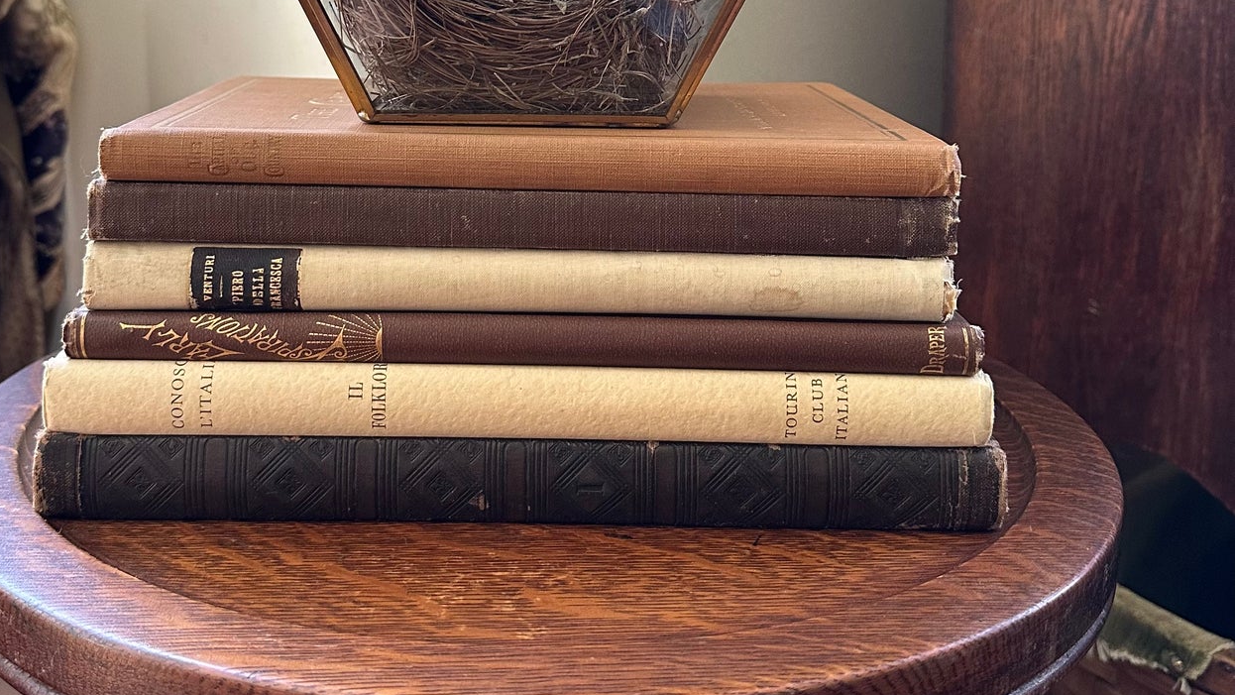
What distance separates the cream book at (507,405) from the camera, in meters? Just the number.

0.482

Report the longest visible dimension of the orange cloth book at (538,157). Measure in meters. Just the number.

0.234

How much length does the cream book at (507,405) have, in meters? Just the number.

0.255

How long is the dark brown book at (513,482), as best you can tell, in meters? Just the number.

0.260

